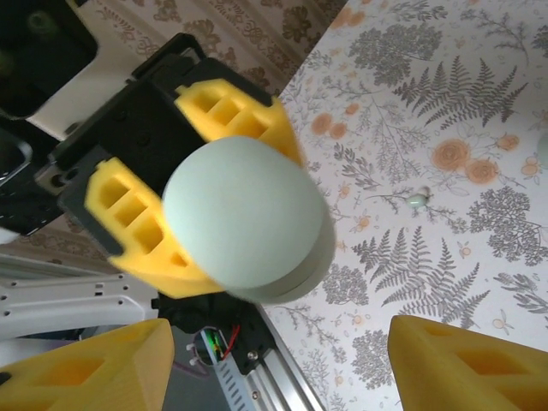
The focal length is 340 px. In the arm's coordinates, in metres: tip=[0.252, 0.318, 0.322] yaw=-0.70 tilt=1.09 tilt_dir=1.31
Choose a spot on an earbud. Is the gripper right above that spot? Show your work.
Earbud: pixel (417, 201)
Spot straight below the gripper: (491, 365)
Offset right in the image ~ -0.026 m
Offset up in the image ~ 0.175 m
Image right, in the arm's axes = (cos(yaw), sin(yaw)) = (cos(-0.70), sin(-0.70)) = (0.765, -0.644)
Image up, in the arm's axes = (-sin(yaw), cos(yaw)) = (0.644, 0.765)
Move = offset right * image right + offset up * image up = -0.026 * (0.765, -0.644) + 0.175 * (0.644, 0.765) = (0.093, 0.151) m
New position = tip + move = (0.252, 0.318) + (0.093, 0.151) = (0.345, 0.469) m
Distance to move = sqrt(0.093**2 + 0.151**2) = 0.177 m
Lined up (within 0.02 m)? 0.177 >= 0.02, so no
